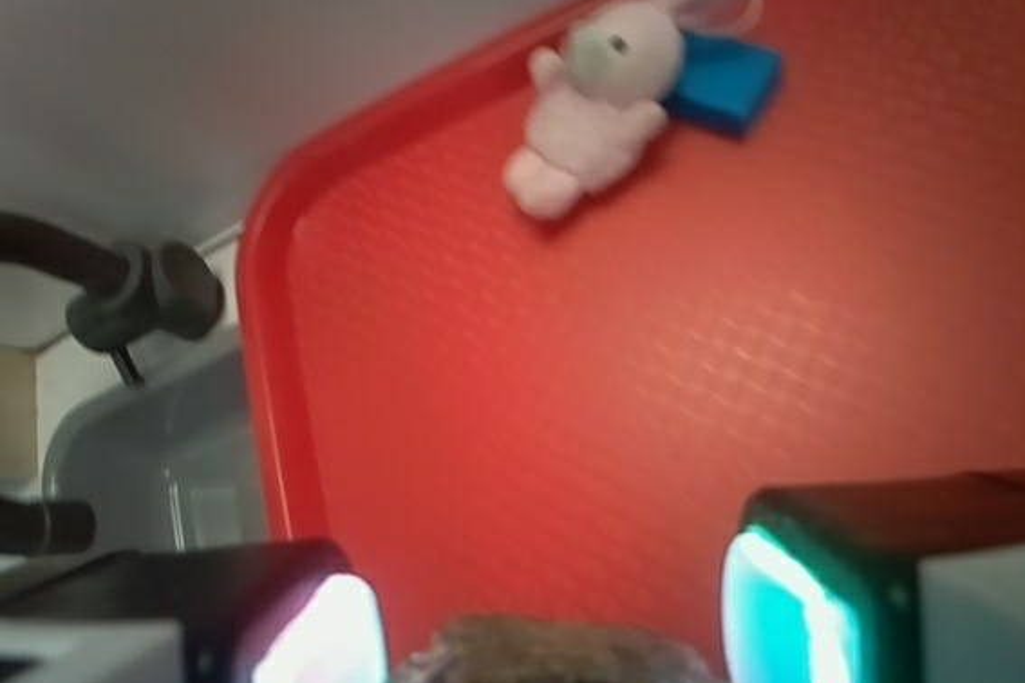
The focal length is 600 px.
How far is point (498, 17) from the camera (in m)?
0.236
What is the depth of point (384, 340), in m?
0.237
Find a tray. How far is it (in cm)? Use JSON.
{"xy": [532, 416], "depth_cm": 21.4}
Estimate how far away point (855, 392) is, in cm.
18.5
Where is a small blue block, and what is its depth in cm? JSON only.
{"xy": [729, 82], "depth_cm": 20.5}
